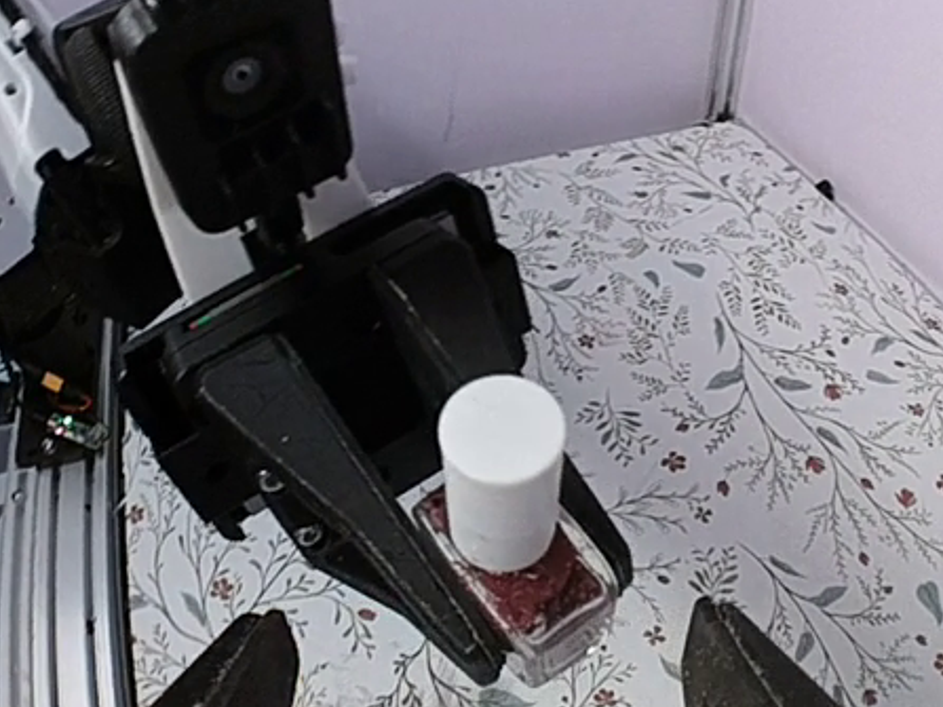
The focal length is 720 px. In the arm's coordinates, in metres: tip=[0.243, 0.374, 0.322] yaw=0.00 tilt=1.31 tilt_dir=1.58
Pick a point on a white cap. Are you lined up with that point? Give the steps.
White cap: at (503, 425)
Going straight down, the gripper lands at: (488, 681)
Offset right in the picture ≈ 0.004 m
Offset up in the picture ≈ 0.017 m
Picture right, in the arm's axes = (cos(yaw), sin(yaw)) = (cos(0.00), sin(0.00)) = (1.000, 0.000)
Picture up, in the arm's axes = (-sin(yaw), cos(yaw)) = (0.000, 1.000)
Move = offset right × picture right + offset up × picture up = 0.004 × (1.000, 0.000) + 0.017 × (0.000, 1.000) = (0.004, 0.017) m
New position = tip + move = (0.243, 0.374) + (0.004, 0.017) = (0.247, 0.391) m
Length of the move = √(0.004² + 0.017²) = 0.017 m
Lined up (within 0.02 m)? 0.017 < 0.02, so yes
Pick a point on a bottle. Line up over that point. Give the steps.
Bottle: at (517, 547)
Going straight down, the gripper lands at: (488, 681)
Offset right in the picture ≈ 0.005 m
Offset up in the picture ≈ 0.012 m
Picture right, in the arm's axes = (cos(yaw), sin(yaw)) = (cos(0.00), sin(0.00)) = (1.000, 0.000)
Picture up, in the arm's axes = (-sin(yaw), cos(yaw)) = (0.000, 1.000)
Move = offset right × picture right + offset up × picture up = 0.005 × (1.000, 0.000) + 0.012 × (0.000, 1.000) = (0.005, 0.012) m
New position = tip + move = (0.243, 0.374) + (0.005, 0.012) = (0.248, 0.386) m
Length of the move = √(0.005² + 0.012²) = 0.013 m
Lined up already (within 0.02 m)? 0.013 < 0.02, so yes
